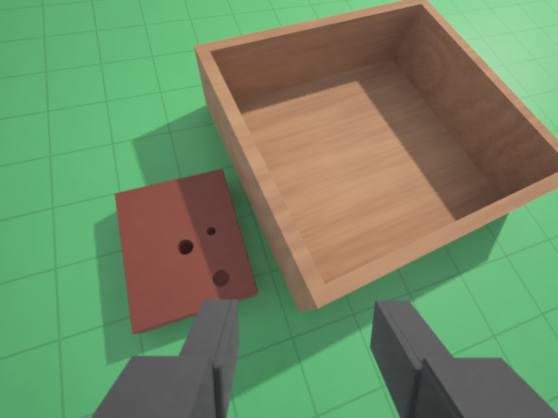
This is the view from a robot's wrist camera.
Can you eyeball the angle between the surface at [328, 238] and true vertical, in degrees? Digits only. 90
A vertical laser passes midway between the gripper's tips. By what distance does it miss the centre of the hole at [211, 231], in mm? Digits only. 65
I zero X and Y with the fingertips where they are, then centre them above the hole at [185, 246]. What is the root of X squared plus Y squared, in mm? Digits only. 69
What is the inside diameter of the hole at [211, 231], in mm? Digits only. 5
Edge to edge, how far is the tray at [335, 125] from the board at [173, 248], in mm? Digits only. 10
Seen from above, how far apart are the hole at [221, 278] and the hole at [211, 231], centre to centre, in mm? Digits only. 27
